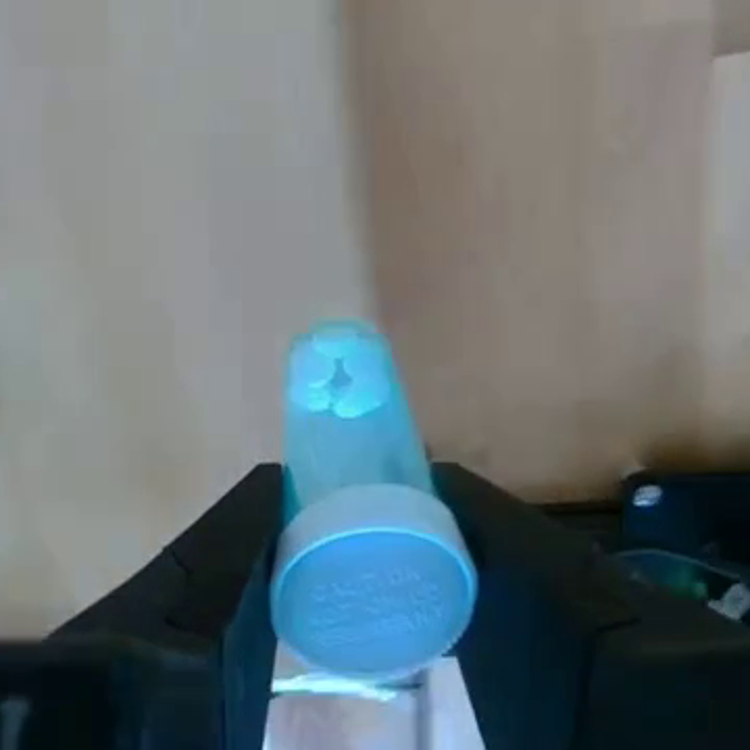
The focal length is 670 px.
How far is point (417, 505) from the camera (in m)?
0.080
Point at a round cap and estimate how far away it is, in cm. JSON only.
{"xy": [376, 571], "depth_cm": 7.6}
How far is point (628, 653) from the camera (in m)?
0.056
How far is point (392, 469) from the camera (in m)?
0.087
